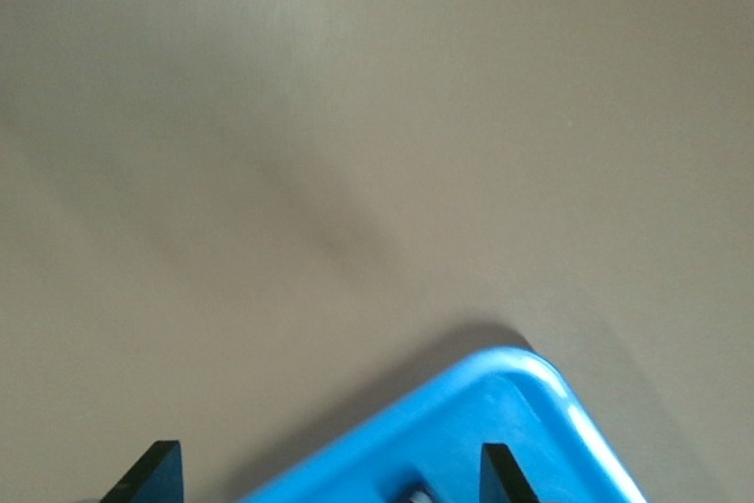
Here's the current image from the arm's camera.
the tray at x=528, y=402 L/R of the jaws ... Right
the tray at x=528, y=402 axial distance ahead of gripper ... 0.140 m
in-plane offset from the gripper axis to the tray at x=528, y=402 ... 0.110 m right, 0.025 m down
